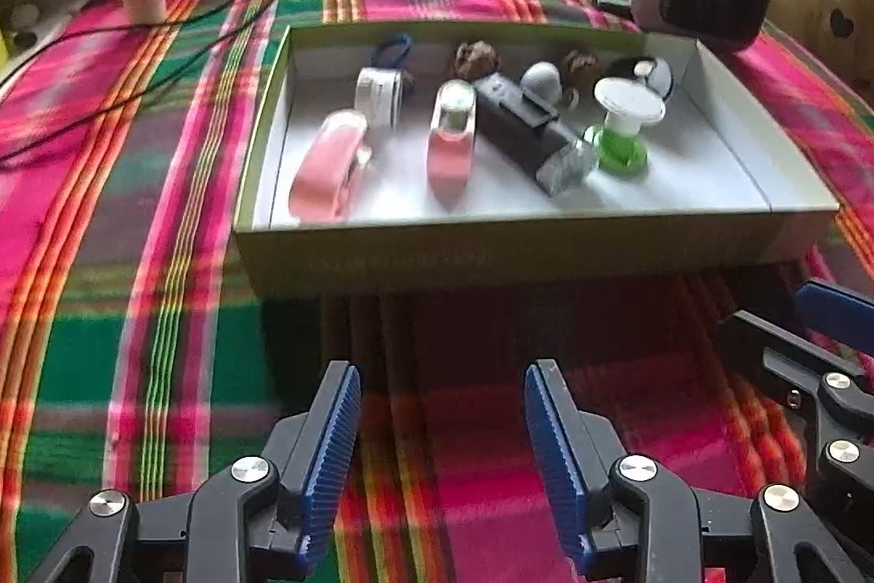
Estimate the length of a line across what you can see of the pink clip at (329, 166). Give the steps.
Physical size ≈ 2.2 cm
Endpoints: (304, 155), (359, 179)
Apparent size = √((359 - 304)² + (179 - 155)²) = 60 px
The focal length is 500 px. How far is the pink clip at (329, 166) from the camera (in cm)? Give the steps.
Distance from the camera = focal length · physical size / apparent size = 500 · 2.2 / 60 = 18.3 cm
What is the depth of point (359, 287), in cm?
15.9
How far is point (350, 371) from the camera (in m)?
0.112
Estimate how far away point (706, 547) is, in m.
0.061
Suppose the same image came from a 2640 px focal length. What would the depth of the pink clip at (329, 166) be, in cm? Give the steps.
Distance from the camera = focal length · physical size / apparent size = 2640 · 2.2 / 60 = 96.8 cm
